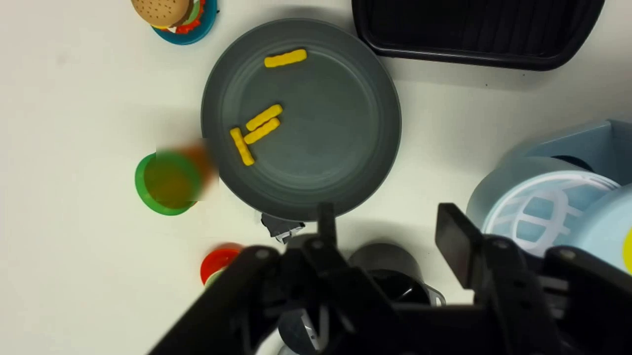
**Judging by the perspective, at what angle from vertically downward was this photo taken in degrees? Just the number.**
19

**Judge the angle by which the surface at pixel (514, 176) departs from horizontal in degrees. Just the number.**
90

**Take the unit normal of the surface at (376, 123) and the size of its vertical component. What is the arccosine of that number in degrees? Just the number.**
23

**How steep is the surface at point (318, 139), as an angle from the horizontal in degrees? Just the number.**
0

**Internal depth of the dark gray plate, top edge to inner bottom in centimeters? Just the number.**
2.4

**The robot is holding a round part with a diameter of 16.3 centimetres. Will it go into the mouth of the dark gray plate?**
Yes.

